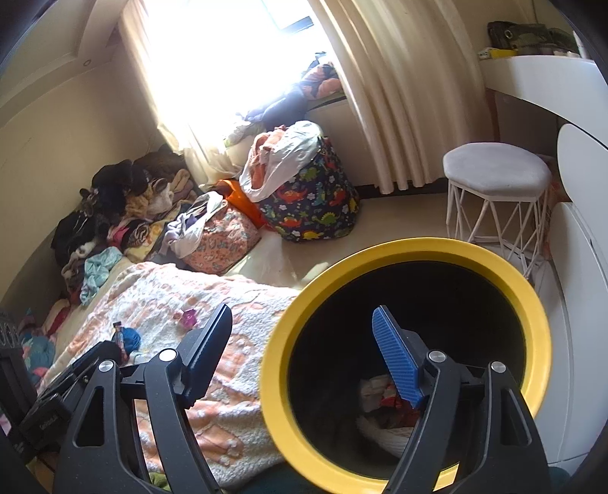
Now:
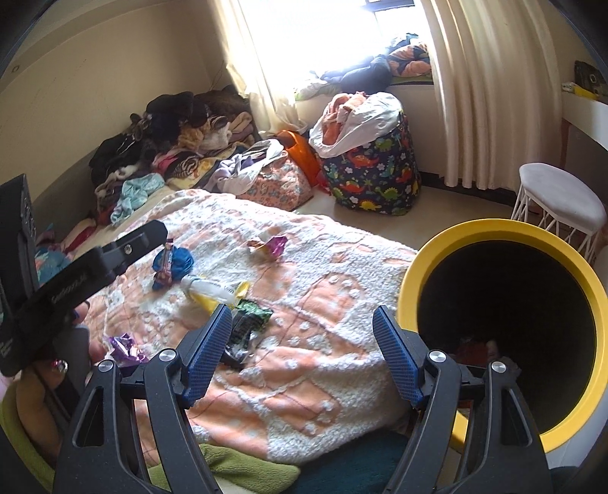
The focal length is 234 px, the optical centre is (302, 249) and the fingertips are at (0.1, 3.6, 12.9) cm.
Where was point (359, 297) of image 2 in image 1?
[250, 353]
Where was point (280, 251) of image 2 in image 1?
[191, 322]
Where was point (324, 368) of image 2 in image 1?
[222, 415]
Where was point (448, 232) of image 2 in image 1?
[323, 275]
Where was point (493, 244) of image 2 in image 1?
[386, 269]
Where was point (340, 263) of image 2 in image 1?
[236, 324]
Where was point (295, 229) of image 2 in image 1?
[207, 297]
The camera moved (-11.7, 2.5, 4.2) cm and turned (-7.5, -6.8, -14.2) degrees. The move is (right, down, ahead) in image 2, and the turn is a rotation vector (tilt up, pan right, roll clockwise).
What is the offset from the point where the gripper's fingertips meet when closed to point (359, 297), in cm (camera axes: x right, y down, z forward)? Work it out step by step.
Match in image 1: (250, 353)
Lens distortion: too large to triangulate
Estimated depth ≈ 23.7 cm
Right of the camera ≈ 6.0 cm
Down from the camera ≈ 5.1 cm
Offset = (right, down, depth) - fingertips = (6.0, 5.1, 23.7) - (0.1, 3.6, 12.9) = (5.9, 1.5, 10.8) cm
Between the fingers? no
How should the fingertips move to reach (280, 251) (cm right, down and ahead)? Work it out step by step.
Match in image 1: (191, 322)
Lens distortion: too large to triangulate
Estimated depth ≈ 29.6 cm
Right of the camera = (x - centre x) · depth / focal length = (280 - 302) · 29.6 / 234 = -2.8 cm
Down from the camera = (y - centre y) · depth / focal length = (251 - 249) · 29.6 / 234 = 0.3 cm
Offset = (right, down, depth) - fingertips = (-2.8, 0.3, 29.6) - (0.1, 3.6, 12.9) = (-2.9, -3.3, 16.7) cm
Between the fingers? no
